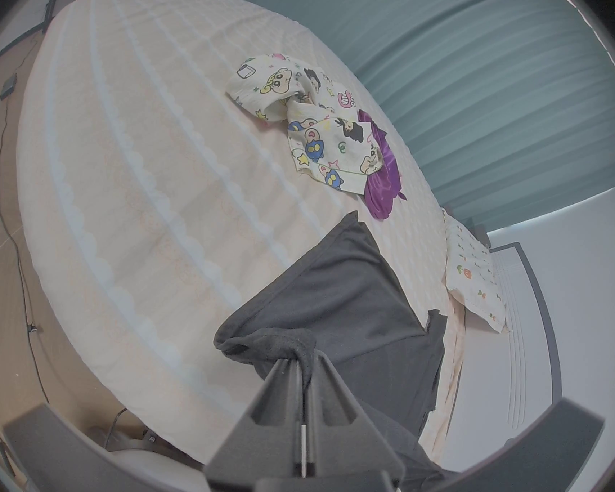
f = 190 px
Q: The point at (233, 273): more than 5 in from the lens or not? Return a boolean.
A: True
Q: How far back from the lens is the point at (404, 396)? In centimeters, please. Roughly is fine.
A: About 28 cm.
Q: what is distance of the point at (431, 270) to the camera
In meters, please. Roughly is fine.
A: About 0.56 m.
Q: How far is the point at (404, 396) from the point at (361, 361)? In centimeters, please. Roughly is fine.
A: About 19 cm.
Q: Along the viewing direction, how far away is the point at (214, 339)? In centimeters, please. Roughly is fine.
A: About 14 cm.
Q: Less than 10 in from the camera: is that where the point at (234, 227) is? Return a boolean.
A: True
